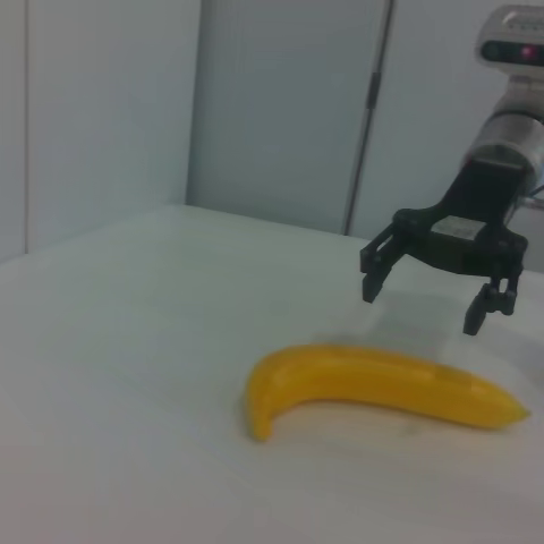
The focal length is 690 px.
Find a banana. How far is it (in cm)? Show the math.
Position in the image: (298, 374)
Opposite edges: (246, 395), (490, 383)
Size in the image = sqrt((490 - 246)^2 + (395 - 383)^2) = 244 px
Physical size: about 18.1 cm
Distance from the camera = focal length * physical size / size in the image = 690 * 18.1 / 244 = 51.2 cm
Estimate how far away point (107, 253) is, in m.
0.819
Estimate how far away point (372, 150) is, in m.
0.974
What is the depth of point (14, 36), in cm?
69.1
